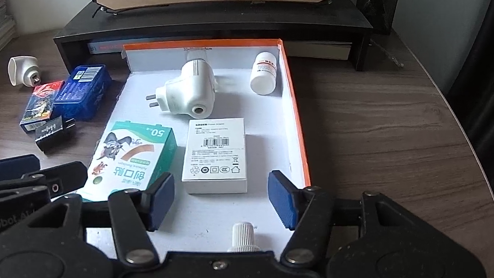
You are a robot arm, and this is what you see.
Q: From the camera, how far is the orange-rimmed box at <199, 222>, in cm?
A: 23.3 cm
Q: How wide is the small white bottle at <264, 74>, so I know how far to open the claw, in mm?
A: 31 mm
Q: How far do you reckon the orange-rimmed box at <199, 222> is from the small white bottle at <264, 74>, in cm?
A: 18.9 cm
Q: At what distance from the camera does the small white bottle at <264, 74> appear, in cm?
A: 32.8 cm
